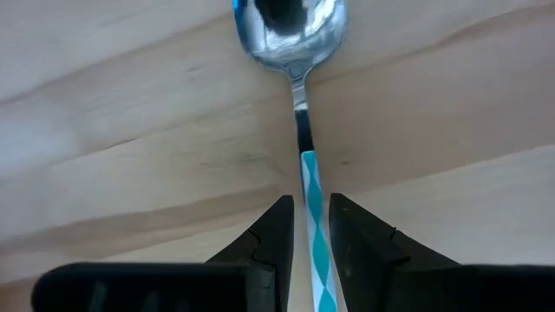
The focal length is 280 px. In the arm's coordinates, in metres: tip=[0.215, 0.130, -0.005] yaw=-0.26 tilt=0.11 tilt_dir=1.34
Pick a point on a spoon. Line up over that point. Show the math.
Spoon: pixel (293, 35)
Going straight down, the gripper lands at: (304, 202)
Gap right in the picture ≈ -0.005 m
Gap up in the picture ≈ 0.063 m
Picture right, in the arm's axes = (cos(yaw), sin(yaw)) = (cos(-0.26), sin(-0.26)) = (0.966, -0.257)
Picture up, in the arm's axes = (-sin(yaw), cos(yaw)) = (0.257, 0.966)
Move = gap right · picture right + gap up · picture up = -0.005 · (0.966, -0.257) + 0.063 · (0.257, 0.966) = (0.011, 0.062) m
Target = tip + move = (0.215, 0.130) + (0.011, 0.062) = (0.226, 0.192) m
Distance to move = √(0.011² + 0.062²) = 0.063 m
Already lined up (within 0.02 m)? 0.063 ≥ 0.02, so no
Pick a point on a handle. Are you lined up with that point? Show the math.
Handle: pixel (312, 212)
Going straight down, the gripper lands at: (304, 202)
Gap right in the picture ≈ 0.003 m
Gap up in the picture ≈ -0.004 m
Picture right, in the arm's axes = (cos(yaw), sin(yaw)) = (cos(-0.26), sin(-0.26)) = (0.966, -0.257)
Picture up, in the arm's axes = (-sin(yaw), cos(yaw)) = (0.257, 0.966)
Move = gap right · picture right + gap up · picture up = 0.003 · (0.966, -0.257) + (-0.004) · (0.257, 0.966) = (0.002, -0.005) m
Target = tip + move = (0.215, 0.130) + (0.002, -0.005) = (0.217, 0.125) m
Distance to move = √(0.002² + (-0.005)²) = 0.005 m
Lined up (within 0.02 m)? 0.005 < 0.02, so yes
